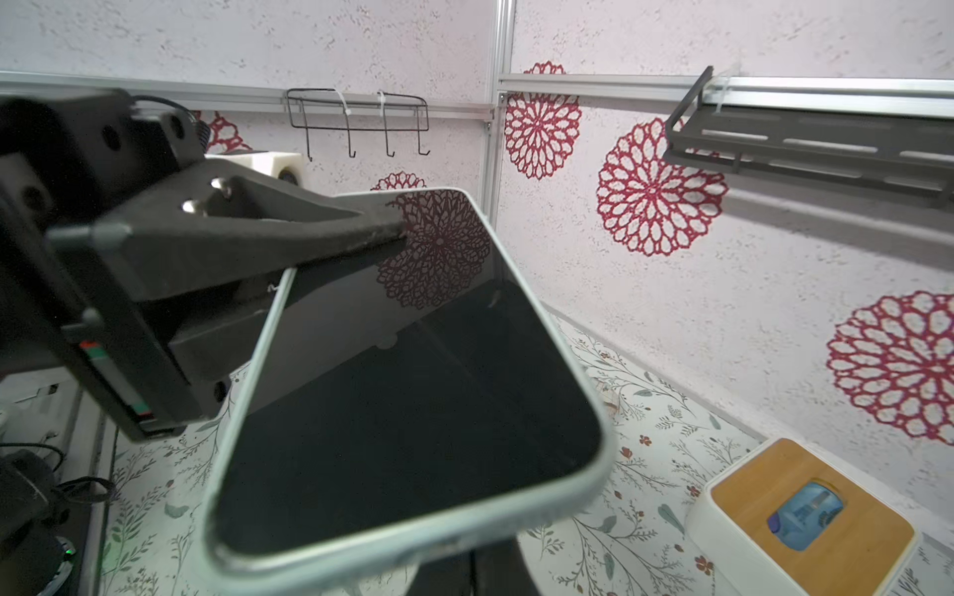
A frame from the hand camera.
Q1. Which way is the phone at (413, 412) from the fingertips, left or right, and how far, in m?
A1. 0.011 m to the left

